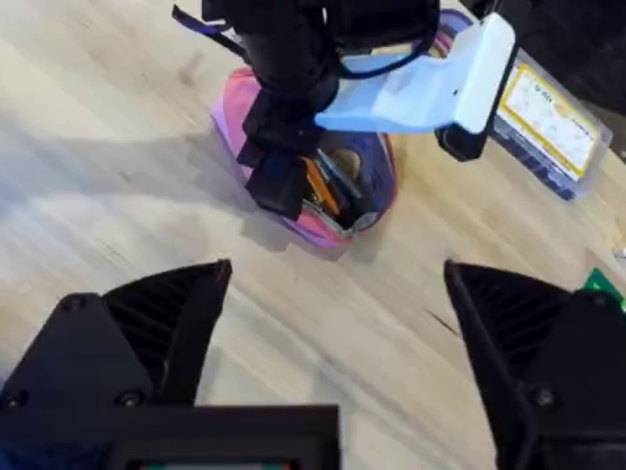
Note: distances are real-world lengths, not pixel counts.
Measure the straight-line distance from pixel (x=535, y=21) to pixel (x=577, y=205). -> 169.8 centimetres
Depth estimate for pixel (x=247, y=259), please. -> 50.8 centimetres
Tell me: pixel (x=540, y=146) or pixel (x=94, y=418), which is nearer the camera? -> Pixel (x=94, y=418)
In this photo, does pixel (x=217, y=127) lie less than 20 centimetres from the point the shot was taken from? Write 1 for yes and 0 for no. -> 0
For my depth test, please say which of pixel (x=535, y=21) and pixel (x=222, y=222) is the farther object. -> Pixel (x=535, y=21)
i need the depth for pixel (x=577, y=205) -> 68.0 centimetres
